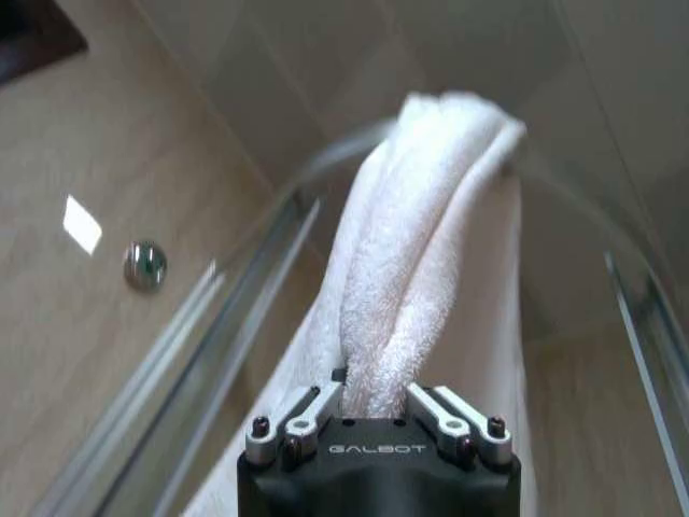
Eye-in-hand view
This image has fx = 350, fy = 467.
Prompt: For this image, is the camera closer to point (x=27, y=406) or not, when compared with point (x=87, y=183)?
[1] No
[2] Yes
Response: 2

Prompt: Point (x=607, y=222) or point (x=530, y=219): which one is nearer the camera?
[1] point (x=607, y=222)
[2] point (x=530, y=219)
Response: 1

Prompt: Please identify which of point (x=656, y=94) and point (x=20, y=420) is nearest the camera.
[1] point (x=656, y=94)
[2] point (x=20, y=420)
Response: 2

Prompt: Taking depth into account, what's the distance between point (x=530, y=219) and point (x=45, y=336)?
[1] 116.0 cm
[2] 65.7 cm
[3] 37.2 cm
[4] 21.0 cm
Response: 1

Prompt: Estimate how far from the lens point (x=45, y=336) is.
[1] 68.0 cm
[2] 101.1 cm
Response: 1

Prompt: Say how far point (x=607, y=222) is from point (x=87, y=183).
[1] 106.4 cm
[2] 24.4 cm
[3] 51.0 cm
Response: 1

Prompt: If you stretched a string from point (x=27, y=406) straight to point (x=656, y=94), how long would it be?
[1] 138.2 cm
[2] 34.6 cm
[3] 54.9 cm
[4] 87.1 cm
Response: 1

